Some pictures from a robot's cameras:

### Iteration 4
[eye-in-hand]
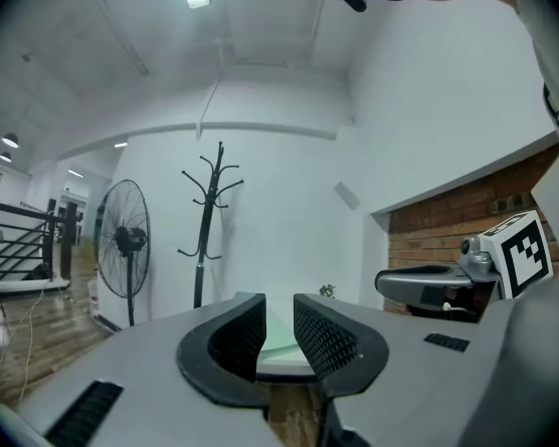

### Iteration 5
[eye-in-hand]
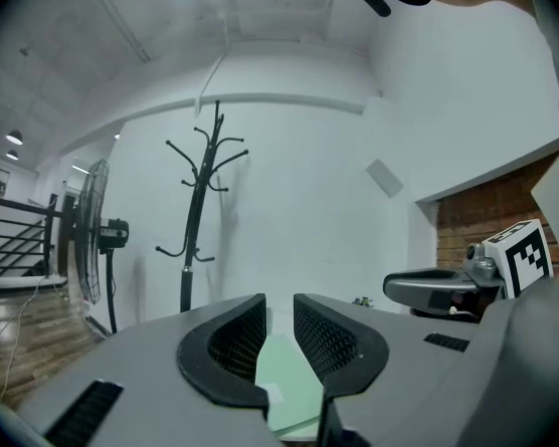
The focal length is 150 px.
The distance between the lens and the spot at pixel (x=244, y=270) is 78.6 centimetres.
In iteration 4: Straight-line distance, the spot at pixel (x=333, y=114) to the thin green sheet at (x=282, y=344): 175.6 centimetres.
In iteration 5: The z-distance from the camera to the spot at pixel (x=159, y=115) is 97.2 centimetres.
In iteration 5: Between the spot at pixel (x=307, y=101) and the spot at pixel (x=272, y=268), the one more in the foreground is the spot at pixel (x=272, y=268).
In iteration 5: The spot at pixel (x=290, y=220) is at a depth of 82.0 centimetres.
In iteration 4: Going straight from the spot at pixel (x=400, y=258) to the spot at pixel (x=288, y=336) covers 80.6 centimetres.
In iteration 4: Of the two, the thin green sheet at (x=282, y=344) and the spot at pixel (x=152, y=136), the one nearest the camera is the thin green sheet at (x=282, y=344).
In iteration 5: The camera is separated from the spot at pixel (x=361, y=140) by 88.7 centimetres.
